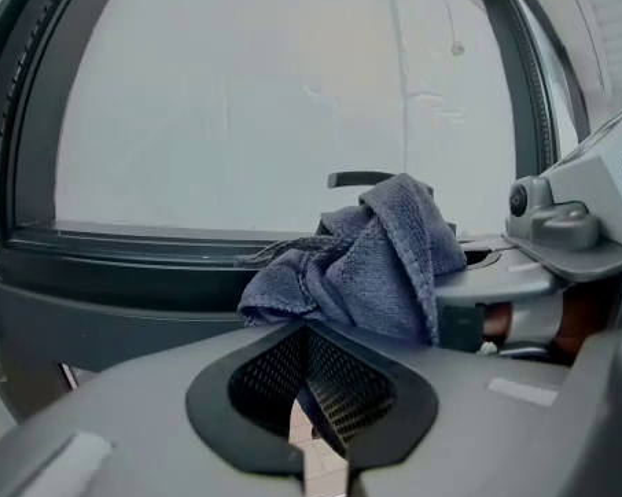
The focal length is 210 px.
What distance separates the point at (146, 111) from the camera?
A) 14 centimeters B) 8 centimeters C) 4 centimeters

A)

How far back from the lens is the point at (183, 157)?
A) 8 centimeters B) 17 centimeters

B)

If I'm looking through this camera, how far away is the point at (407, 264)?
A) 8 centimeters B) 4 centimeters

A)

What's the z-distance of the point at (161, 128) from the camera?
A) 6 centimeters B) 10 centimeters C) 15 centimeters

C)

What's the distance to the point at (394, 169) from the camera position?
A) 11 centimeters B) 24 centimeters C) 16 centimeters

B)

